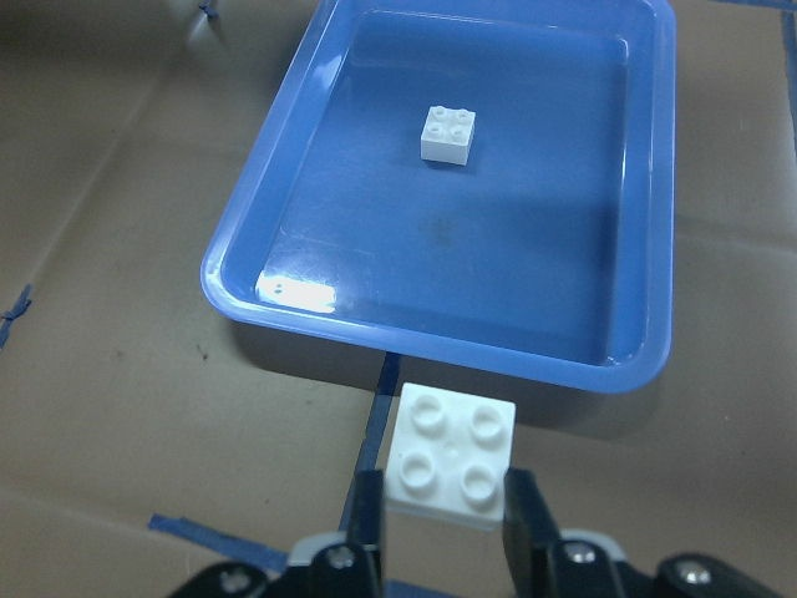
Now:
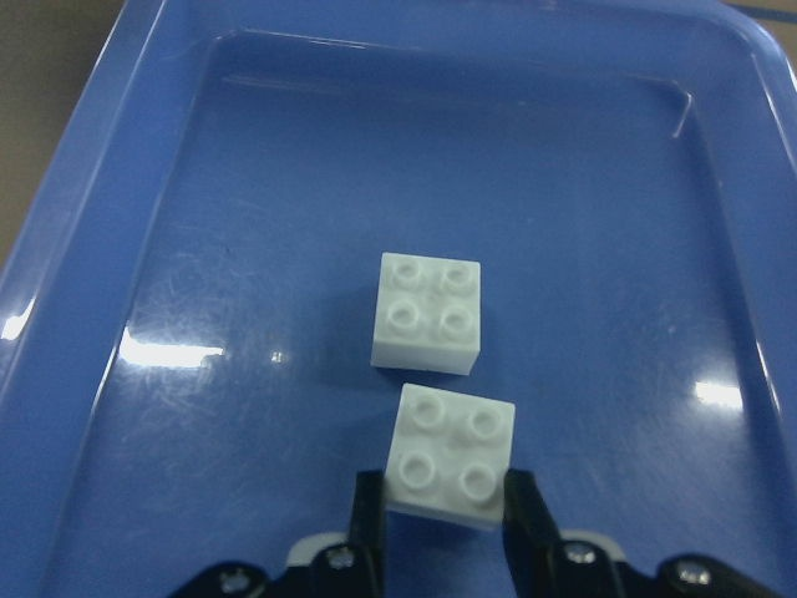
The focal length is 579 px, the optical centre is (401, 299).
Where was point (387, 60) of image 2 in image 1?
[453, 23]
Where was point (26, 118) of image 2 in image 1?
[273, 51]
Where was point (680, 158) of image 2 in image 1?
[609, 76]
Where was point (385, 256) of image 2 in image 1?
[431, 108]
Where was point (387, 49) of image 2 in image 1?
[454, 17]
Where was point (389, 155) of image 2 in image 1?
[445, 70]
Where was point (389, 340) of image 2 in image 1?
[427, 139]
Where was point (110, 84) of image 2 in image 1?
[316, 31]
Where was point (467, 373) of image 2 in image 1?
[464, 163]
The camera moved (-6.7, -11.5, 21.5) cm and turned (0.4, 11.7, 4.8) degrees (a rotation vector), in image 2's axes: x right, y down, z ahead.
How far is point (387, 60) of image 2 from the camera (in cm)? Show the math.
In image 1: (453, 23)
Lens distortion: small
Without the rotation = (453, 23) rotated by (-0.4, -11.7, -4.8) degrees = (311, 28)
Parallax in x = 311 − 387 = -76 px
Pixels from centre = 311 − 401 = -90 px
Depth = (focal length × move right − pixels from centre × move ahead) ÷ parallax = (579 × (-6.7) − (-90) × 21.5) ÷ (-76) = (-3879.3 − (-1935)) ÷ (-76) = -1944.3 ÷ (-76) = 25.6 cm
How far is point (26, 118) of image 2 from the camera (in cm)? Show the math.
In image 1: (273, 51)
Lens distortion: small
Without the rotation = (273, 51) rotated by (-0.4, -11.7, -4.8) degrees = (120, 55)
Parallax in x = 120 − 26 = 94 px
Pixels from centre = 120 − 401 = -281 px
Depth = (focal length × move right − pixels from centre × move ahead) ÷ parallax = (579 × (-6.7) − (-281) × 21.5) ÷ 94 = (-3879.3 − (-6041.5)) ÷ 94 = 2162.2 ÷ 94 = 23.0 cm
